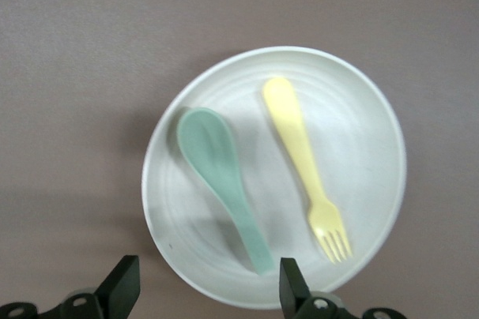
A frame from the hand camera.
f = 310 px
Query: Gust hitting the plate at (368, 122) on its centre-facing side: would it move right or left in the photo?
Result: Right
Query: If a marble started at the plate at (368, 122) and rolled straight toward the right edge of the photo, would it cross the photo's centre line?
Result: No
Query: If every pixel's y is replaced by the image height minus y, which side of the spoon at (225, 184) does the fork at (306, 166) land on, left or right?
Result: Right
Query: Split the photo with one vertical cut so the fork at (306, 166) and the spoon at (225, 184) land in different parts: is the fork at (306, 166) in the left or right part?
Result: Right
